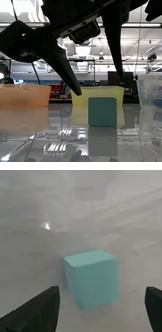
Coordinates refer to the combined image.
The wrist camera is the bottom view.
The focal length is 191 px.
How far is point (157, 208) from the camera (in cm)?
15.7
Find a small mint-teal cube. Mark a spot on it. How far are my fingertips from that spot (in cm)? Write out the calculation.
Where the fingertips would meet: at (103, 294), depth ~ 11.0 cm
Small mint-teal cube: at (92, 278), depth ~ 11.6 cm
Ahead = object depth - fingertip depth = 11.6 - 11.0 = 0.6 cm
Right of the fingertips ~ -0.6 cm
Down from the fingertips ~ -0.8 cm
Straight-line distance = sqrt(ahead**2 + right**2 + down**2) = sqrt(0.6**2 + (-0.6)**2 + (-0.8)**2) = 1.2 cm
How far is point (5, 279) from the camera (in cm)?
12.6
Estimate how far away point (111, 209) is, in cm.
14.3
